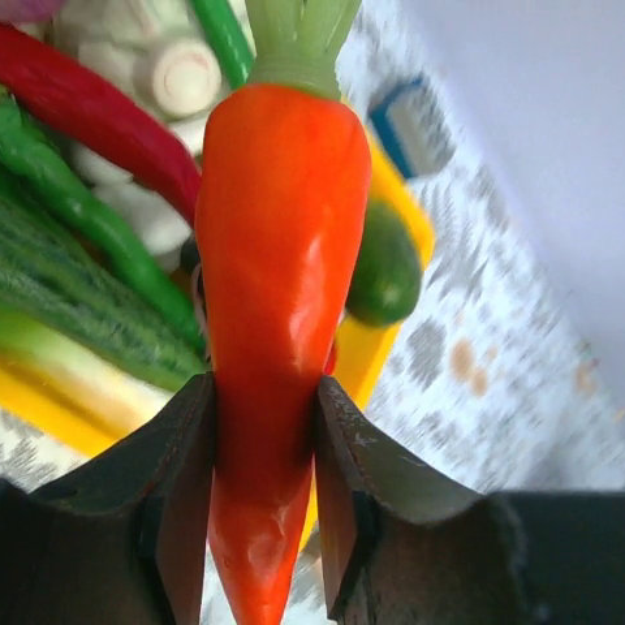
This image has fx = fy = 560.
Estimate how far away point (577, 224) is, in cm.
59.5
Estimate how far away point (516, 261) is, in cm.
61.2
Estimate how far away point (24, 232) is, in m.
0.18
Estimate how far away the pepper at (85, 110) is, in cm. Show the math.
Actual size ~ 2.5 cm
Endpoints: (68, 135), (106, 80)
Size in pixels = sqrt((106 - 68)**2 + (135 - 80)**2) = 67 px
Depth = focal length * actual size / size in pixels = 560 * 2.5 / 67 = 20.9 cm
